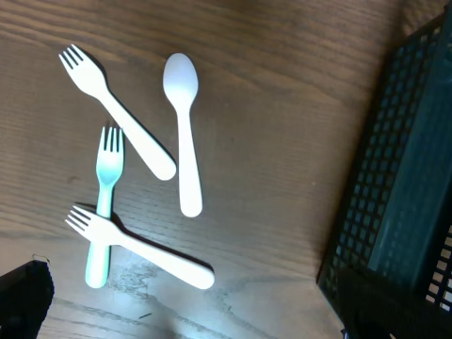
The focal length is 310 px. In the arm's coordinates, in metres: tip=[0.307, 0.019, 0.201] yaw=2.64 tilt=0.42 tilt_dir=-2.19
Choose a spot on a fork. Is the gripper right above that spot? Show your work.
Fork: pixel (86, 73)
Going straight down, the gripper lands at: (177, 195)
Error right in the picture: about -0.089 m
Error up in the picture: about 0.117 m
Picture right, in the arm's axes = (cos(yaw), sin(yaw)) = (cos(2.64), sin(2.64)) = (-0.877, 0.481)
Picture up, in the arm's axes = (-sin(yaw), cos(yaw)) = (-0.481, -0.877)
Move = error right * picture right + error up * picture up = -0.089 * (-0.877, 0.481) + 0.117 * (-0.481, -0.877) = (0.022, -0.145) m
Goal = tip + move = (0.307, 0.019) + (0.022, -0.145) = (0.329, -0.126) m
Distance to move = sqrt(0.022^2 + (-0.145)^2) = 0.147 m
Lined up (within 0.02 m)? 0.147 >= 0.02, so no
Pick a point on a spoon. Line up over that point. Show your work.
Spoon: pixel (180, 78)
Going straight down, the gripper lands at: (177, 195)
Error right in the picture: about 0.002 m
Error up in the picture: about 0.114 m
Picture right, in the arm's axes = (cos(yaw), sin(yaw)) = (cos(2.64), sin(2.64)) = (-0.877, 0.481)
Picture up, in the arm's axes = (-sin(yaw), cos(yaw)) = (-0.481, -0.877)
Move = error right * picture right + error up * picture up = 0.002 * (-0.877, 0.481) + 0.114 * (-0.481, -0.877) = (-0.057, -0.099) m
Goal = tip + move = (0.307, 0.019) + (-0.057, -0.099) = (0.250, -0.080) m
Distance to move = sqrt((-0.057)^2 + (-0.099)^2) = 0.114 m
Lined up before the move (within 0.02 m)? 0.114 >= 0.02, so no
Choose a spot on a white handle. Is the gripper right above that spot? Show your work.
White handle: pixel (154, 155)
Going straight down, the gripper lands at: (177, 195)
Error right in the picture: about -0.023 m
Error up in the picture: about 0.040 m
Picture right, in the arm's axes = (cos(yaw), sin(yaw)) = (cos(2.64), sin(2.64)) = (-0.877, 0.481)
Picture up, in the arm's axes = (-sin(yaw), cos(yaw)) = (-0.481, -0.877)
Move = error right * picture right + error up * picture up = -0.023 * (-0.877, 0.481) + 0.040 * (-0.481, -0.877) = (0.001, -0.046) m
Goal = tip + move = (0.307, 0.019) + (0.001, -0.046) = (0.308, -0.027) m
Distance to move = sqrt(0.001^2 + (-0.046)^2) = 0.046 m
Lined up (within 0.02 m)? 0.046 >= 0.02, so no
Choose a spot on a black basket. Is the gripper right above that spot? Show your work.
Black basket: pixel (410, 234)
Going straight down, the gripper lands at: (177, 195)
Error right in the picture: about 0.242 m
Error up in the picture: about -0.040 m
Picture right, in the arm's axes = (cos(yaw), sin(yaw)) = (cos(2.64), sin(2.64)) = (-0.877, 0.481)
Picture up, in the arm's axes = (-sin(yaw), cos(yaw)) = (-0.481, -0.877)
Move = error right * picture right + error up * picture up = 0.242 * (-0.877, 0.481) + (-0.040) * (-0.481, -0.877) = (-0.193, 0.151) m
Goal = tip + move = (0.307, 0.019) + (-0.193, 0.151) = (0.114, 0.170) m
Distance to move = sqrt((-0.193)^2 + 0.151^2) = 0.245 m
Lined up (within 0.02 m)? 0.245 >= 0.02, so no
